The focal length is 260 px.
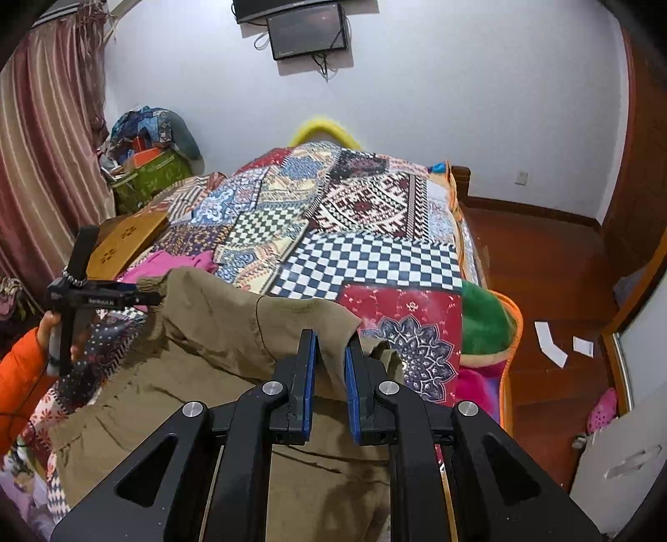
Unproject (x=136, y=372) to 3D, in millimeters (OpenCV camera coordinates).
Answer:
(-252, 128, 257)

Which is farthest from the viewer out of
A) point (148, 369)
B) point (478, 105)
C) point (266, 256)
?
point (478, 105)

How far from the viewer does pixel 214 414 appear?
2.85 inches

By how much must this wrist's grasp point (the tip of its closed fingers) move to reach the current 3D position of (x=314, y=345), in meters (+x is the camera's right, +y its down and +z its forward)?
(-0.006, -0.006, -0.018)

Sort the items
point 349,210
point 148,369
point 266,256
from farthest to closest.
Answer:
1. point 349,210
2. point 266,256
3. point 148,369

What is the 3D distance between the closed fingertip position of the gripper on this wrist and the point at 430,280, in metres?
0.24

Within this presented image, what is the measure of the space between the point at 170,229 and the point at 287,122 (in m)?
1.03

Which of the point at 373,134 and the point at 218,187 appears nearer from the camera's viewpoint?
the point at 218,187

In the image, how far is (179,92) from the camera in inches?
46.90

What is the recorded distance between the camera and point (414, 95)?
107.1 centimetres

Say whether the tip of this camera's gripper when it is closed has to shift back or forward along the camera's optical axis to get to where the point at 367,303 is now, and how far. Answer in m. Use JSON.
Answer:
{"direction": "forward", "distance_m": 0.189}

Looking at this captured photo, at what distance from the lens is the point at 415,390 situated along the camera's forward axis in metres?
0.24

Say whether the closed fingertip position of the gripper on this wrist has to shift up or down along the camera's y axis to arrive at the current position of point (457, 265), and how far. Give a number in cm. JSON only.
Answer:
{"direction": "up", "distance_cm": 5.2}

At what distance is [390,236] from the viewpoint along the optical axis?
1.341ft

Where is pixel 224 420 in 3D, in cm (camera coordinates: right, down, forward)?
(-3.3, 4.7, 7.0)

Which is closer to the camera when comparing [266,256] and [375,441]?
[375,441]

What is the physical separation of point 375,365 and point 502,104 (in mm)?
1616

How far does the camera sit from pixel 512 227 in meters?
1.24

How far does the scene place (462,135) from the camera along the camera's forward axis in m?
1.16

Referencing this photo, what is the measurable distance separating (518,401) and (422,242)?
71.6cm

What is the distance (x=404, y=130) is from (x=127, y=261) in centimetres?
144.5

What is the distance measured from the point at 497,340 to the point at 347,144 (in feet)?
4.50

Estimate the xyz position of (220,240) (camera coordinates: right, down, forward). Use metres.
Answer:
(-0.244, -0.083, 0.556)

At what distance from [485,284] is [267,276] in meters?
0.49

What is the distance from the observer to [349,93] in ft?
3.74

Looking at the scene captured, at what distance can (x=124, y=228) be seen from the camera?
805 millimetres

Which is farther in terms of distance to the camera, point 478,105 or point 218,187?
point 478,105
